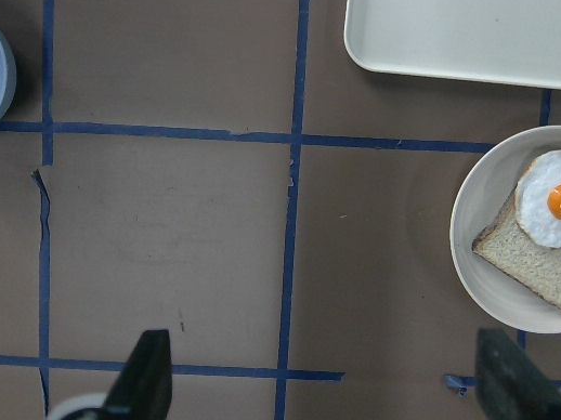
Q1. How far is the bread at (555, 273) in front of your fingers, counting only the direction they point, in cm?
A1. Still 31.5 cm.

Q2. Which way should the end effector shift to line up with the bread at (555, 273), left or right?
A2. Hmm, right.

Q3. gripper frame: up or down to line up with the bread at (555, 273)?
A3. The gripper should go down.

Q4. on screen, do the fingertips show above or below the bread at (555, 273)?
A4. In the image, the fingertips are below the bread at (555, 273).

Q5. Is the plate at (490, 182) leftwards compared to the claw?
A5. no

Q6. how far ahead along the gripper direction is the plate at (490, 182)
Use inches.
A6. The plate at (490, 182): 13.0 in.

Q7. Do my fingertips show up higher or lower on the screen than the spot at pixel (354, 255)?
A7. The fingertips are lower in the camera image.

